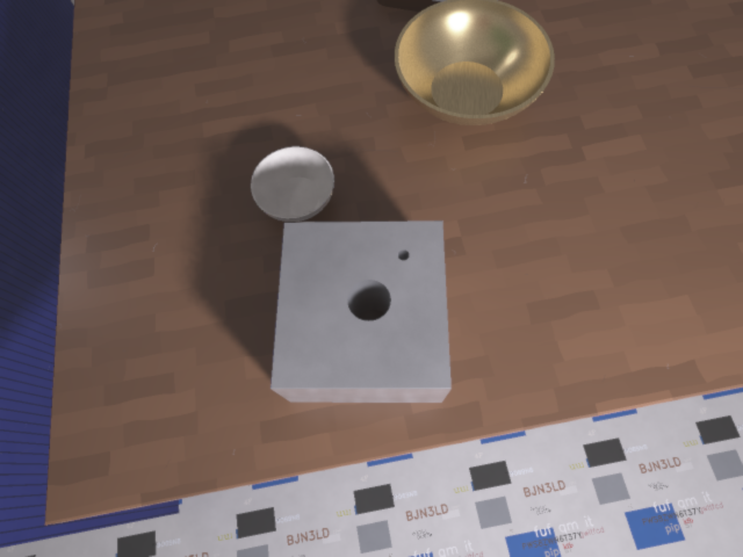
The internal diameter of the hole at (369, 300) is 3.5 cm.
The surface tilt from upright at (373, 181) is 90 degrees.
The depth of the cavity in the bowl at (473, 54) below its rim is 5.1 cm.
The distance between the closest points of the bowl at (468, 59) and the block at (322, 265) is 13.1 cm.
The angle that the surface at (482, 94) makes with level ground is 0 degrees.
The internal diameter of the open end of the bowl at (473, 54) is 15.9 cm.
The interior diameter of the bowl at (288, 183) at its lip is 8.2 cm.
